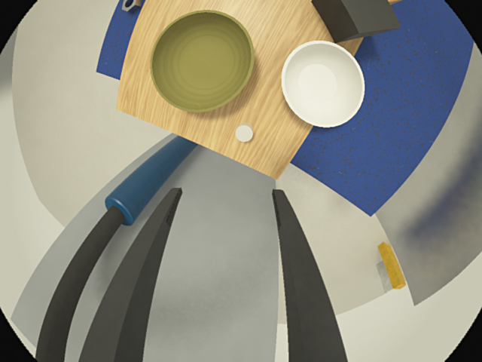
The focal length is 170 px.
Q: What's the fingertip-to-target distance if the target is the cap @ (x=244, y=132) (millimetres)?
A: 110 mm
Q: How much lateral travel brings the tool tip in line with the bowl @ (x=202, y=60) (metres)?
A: 0.038 m to the left
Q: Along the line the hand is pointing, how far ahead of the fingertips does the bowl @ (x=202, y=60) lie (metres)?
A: 0.131 m
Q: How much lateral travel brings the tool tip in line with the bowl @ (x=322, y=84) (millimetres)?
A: 99 mm to the right
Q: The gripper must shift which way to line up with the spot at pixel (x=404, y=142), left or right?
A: Right
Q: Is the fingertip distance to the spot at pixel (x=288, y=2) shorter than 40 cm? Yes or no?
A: Yes
